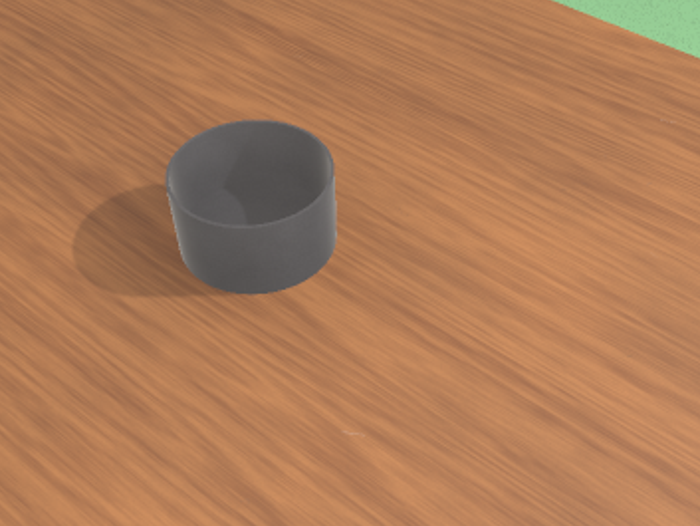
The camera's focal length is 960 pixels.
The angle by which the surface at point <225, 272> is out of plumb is 1°.
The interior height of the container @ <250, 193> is 2.3 centimeters.
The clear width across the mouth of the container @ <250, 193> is 4.6 centimeters.
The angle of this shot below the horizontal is 45°.
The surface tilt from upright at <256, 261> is 0°.
